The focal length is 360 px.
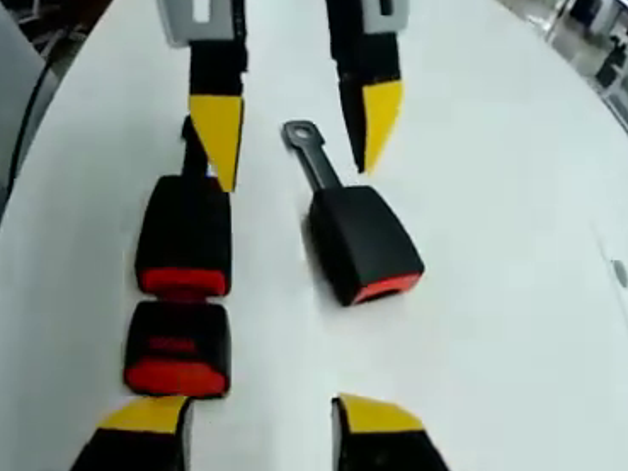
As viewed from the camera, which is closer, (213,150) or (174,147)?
(213,150)

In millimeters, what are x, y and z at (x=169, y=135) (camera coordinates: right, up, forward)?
(-106, 77, 247)

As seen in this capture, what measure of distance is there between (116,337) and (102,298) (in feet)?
0.081

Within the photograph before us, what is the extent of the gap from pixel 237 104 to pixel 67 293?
14.1 centimetres

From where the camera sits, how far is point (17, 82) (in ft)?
0.696

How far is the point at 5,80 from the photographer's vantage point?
0.644 ft

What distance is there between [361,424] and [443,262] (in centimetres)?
17.7

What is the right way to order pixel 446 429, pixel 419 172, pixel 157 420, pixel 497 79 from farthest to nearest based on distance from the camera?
pixel 497 79
pixel 419 172
pixel 446 429
pixel 157 420

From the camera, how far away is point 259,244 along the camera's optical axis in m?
0.216

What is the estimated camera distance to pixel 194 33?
0.112m

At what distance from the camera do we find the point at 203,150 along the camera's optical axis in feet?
0.766

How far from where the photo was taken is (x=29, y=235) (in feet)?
0.576

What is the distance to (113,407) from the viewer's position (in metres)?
0.143

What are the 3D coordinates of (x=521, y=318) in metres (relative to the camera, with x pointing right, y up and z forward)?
(0.162, -0.061, 0.239)

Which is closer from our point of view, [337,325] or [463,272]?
[337,325]

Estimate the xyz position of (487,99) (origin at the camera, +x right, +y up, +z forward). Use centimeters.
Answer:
(24.0, 17.8, 42.0)

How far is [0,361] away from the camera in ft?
0.433

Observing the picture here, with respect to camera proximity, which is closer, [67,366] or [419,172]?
[67,366]

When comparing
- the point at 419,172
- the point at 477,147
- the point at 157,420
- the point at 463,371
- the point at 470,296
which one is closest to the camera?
the point at 157,420

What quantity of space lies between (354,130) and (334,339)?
0.365 feet

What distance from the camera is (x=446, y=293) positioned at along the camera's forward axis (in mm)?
232

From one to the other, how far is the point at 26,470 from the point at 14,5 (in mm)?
1910

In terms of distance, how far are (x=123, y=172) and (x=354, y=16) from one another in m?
0.181
